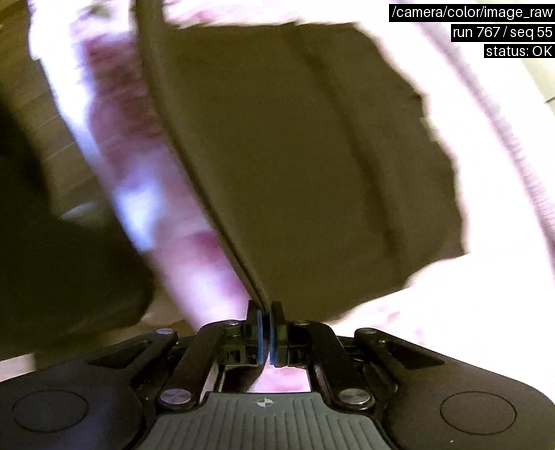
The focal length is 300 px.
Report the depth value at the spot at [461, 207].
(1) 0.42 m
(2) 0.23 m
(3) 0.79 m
1
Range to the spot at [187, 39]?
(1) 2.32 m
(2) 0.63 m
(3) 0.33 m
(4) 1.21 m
3
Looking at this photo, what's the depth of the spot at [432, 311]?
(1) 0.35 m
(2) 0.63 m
1
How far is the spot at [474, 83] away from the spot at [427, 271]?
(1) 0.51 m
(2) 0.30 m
1
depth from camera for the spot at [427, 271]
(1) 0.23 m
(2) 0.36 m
2
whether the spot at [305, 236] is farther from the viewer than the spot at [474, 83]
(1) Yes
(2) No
2
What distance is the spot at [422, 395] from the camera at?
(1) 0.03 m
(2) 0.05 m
2
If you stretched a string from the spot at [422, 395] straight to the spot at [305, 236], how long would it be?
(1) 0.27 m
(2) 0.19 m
1
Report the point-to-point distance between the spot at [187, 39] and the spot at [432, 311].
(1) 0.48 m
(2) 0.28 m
1
